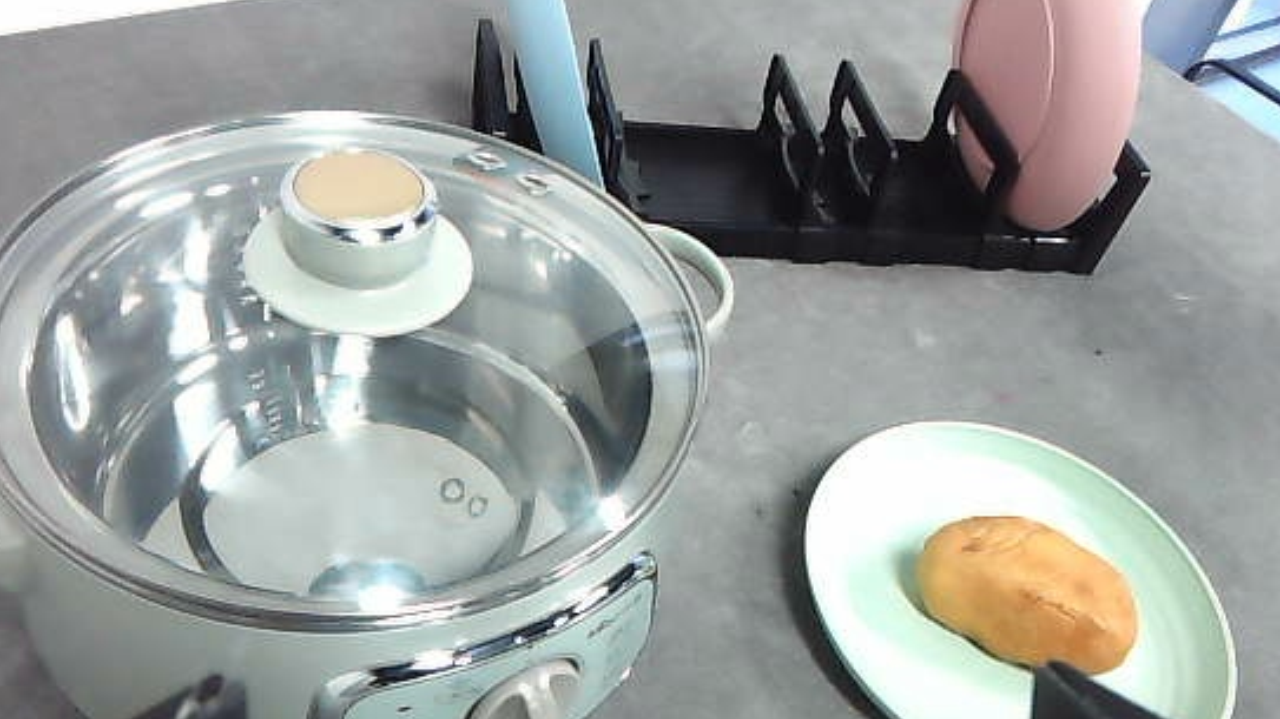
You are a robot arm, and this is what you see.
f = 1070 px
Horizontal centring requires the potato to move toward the left.
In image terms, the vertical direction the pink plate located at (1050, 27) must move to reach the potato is down.
